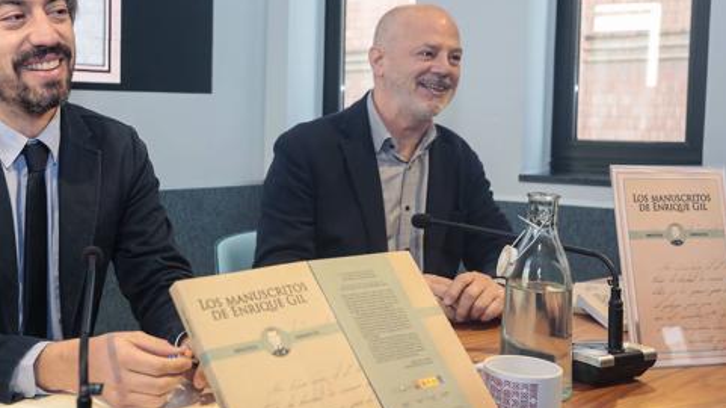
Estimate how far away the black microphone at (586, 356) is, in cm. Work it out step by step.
Opposite edges: (427, 214), (605, 386)
Actual size across the line of sight ~ 33.4 cm
Size in pixels = sqrt((605 - 427)**2 + (386 - 214)**2) = 248 px
Focal length ~ 850 px
Depth = focal length * actual size / size in pixels = 850 * 33.4 / 248 = 114.5 cm
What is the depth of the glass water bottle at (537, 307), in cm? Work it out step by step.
Opposite edges: (532, 192), (568, 398)
Actual size across the line of sight ~ 26.6 cm
Size in pixels = sqrt((568 - 532)**2 + (398 - 192)**2) = 209 px
Depth = focal length * actual size / size in pixels = 850 * 26.6 / 209 = 108.2 cm
